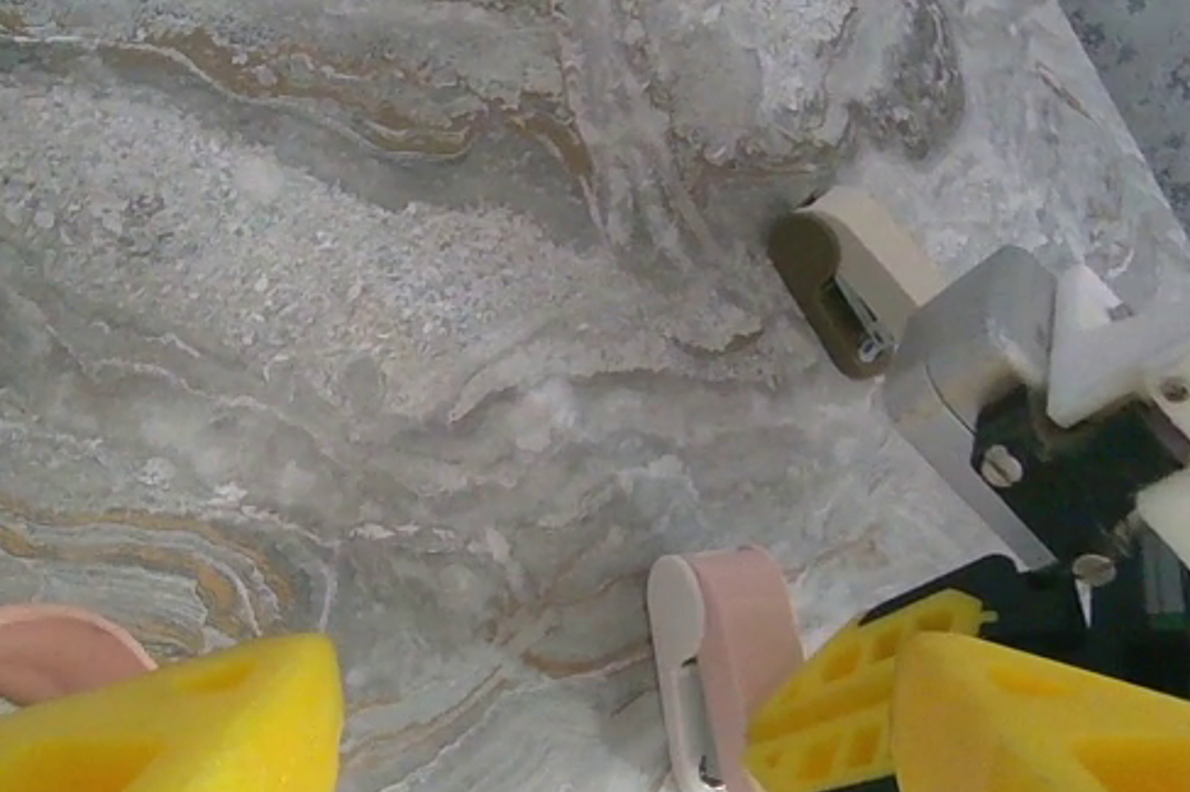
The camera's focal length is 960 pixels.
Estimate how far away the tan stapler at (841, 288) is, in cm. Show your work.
Actual span ≈ 4.2 cm
Edges: (802, 312), (912, 245)
Span in the image = sqrt((912 - 802)^2 + (312 - 245)^2) = 129 px
Depth = focal length * actual span / span in the image = 960 * 4.2 / 129 = 31.3 cm
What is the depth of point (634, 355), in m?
0.281
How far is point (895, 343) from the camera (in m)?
0.322
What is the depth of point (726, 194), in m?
0.327
